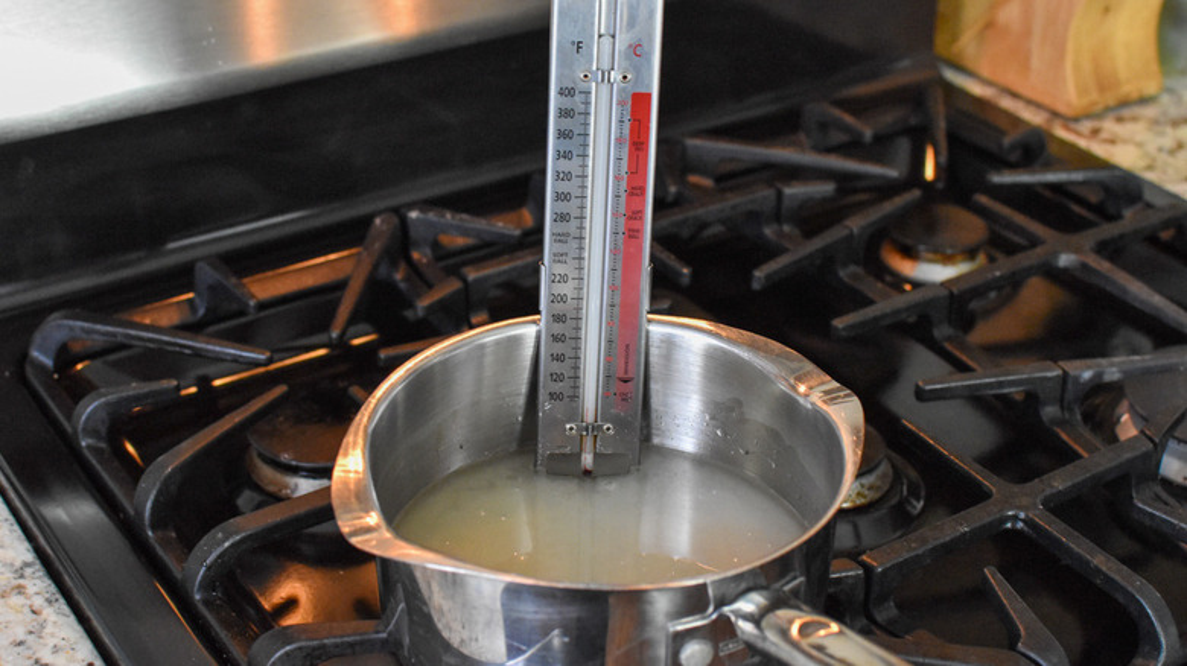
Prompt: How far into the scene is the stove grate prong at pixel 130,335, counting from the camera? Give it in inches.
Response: approx. 36.8 in

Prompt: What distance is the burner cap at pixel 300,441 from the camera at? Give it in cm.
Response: approx. 88.9 cm

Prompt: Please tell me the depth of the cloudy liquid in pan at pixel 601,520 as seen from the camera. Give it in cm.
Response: approx. 81.4 cm

